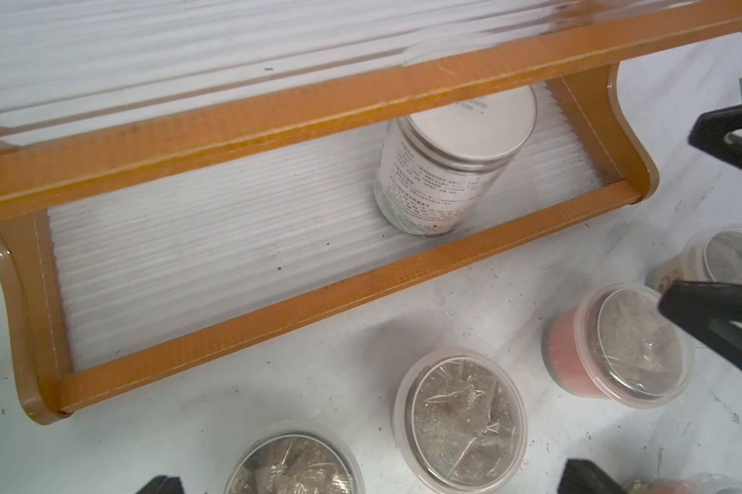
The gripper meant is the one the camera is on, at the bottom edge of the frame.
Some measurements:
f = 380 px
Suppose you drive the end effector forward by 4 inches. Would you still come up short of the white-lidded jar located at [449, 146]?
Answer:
Yep.
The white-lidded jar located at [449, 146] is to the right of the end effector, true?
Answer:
Yep.
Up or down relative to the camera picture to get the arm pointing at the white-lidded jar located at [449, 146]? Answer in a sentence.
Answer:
Head up to aim at the white-lidded jar located at [449, 146].
